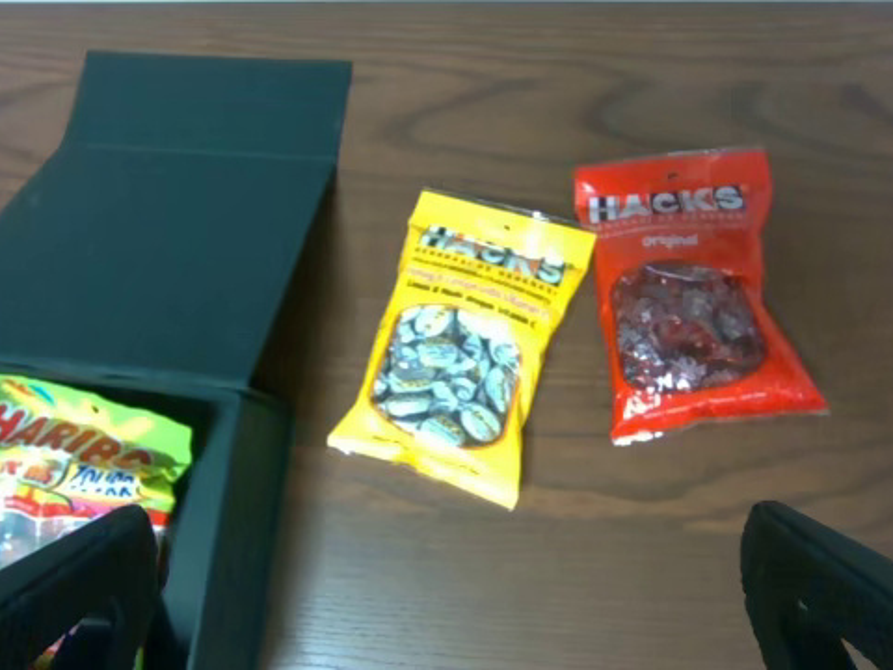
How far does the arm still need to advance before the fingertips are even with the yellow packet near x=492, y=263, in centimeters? 27.4 centimeters.
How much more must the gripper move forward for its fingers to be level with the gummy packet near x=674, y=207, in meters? 0.284 meters.
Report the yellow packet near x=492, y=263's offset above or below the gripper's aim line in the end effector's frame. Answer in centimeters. Down by 4.1 centimeters.
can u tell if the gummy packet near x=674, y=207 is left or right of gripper Right.
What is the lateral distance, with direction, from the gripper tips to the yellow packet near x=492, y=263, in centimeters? Right by 3.0 centimeters.
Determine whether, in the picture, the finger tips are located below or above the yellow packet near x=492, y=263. Below.
